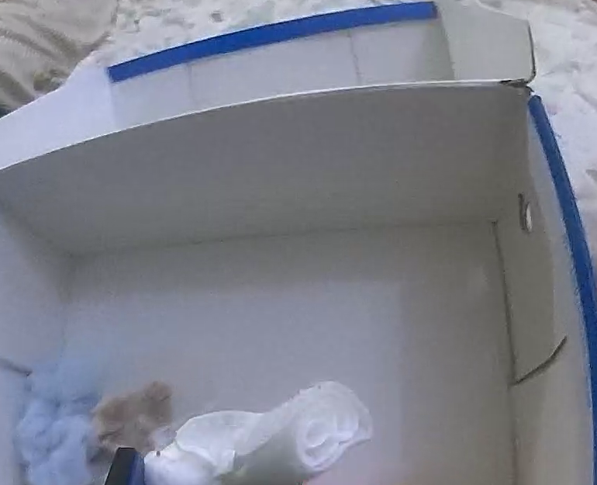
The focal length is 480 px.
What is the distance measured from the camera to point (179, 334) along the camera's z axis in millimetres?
314

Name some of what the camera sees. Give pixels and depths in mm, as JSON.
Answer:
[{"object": "box", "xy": [364, 171], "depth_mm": 272}, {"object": "white rolled cloth", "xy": [263, 446], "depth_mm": 96}, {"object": "grey-brown tuft", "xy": [135, 407], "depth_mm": 273}]

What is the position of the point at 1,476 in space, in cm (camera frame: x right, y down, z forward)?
(-19.4, 14.9, 24.2)

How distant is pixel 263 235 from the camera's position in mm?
335

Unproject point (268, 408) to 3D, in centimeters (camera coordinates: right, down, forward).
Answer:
(-1.7, 10.0, 27.7)

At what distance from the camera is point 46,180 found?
272 mm

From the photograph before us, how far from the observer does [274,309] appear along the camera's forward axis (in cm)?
30.8

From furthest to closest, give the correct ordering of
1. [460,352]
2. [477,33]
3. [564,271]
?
[477,33]
[460,352]
[564,271]

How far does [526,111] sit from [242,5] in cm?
78.5

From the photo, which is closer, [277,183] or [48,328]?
[277,183]

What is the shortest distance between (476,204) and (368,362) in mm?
121

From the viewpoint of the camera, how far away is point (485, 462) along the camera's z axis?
238mm

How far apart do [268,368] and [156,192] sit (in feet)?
0.431

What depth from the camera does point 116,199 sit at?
29.7 centimetres

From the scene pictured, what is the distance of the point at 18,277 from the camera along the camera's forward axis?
29.6cm

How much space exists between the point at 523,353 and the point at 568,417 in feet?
0.259

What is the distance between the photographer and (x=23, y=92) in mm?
552
